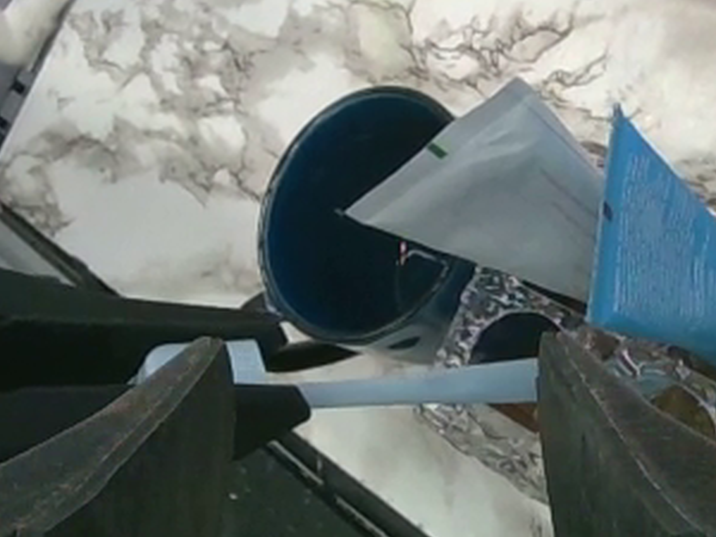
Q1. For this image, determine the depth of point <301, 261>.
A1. 34 cm

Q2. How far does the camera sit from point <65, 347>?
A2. 20 cm

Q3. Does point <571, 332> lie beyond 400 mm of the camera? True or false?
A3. false

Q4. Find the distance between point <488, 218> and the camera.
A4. 22 cm

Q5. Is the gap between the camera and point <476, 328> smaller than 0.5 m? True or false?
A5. true

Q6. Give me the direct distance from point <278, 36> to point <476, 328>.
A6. 30 cm

